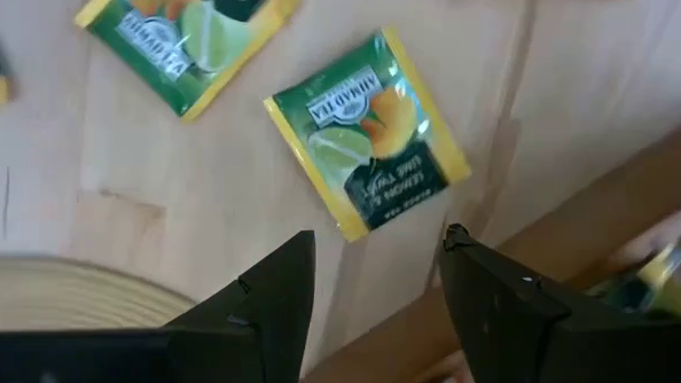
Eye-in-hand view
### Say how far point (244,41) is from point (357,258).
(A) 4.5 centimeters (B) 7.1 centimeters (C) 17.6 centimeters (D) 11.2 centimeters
D

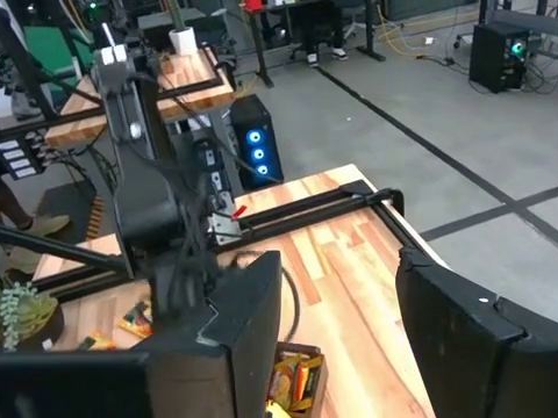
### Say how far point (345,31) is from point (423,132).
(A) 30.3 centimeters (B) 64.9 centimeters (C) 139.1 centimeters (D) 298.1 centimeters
D

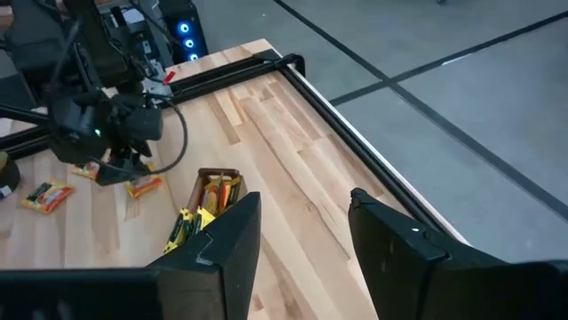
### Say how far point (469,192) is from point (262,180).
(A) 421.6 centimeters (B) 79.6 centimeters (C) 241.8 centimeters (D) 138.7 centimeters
D

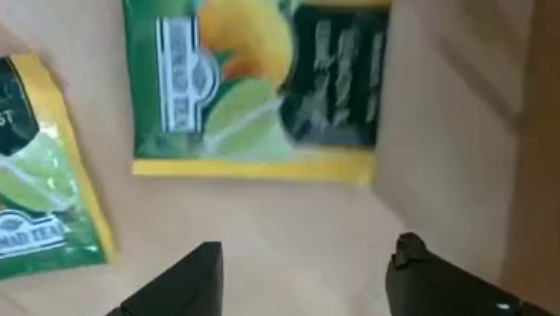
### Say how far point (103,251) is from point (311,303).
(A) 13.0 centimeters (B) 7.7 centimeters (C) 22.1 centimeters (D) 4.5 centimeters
B

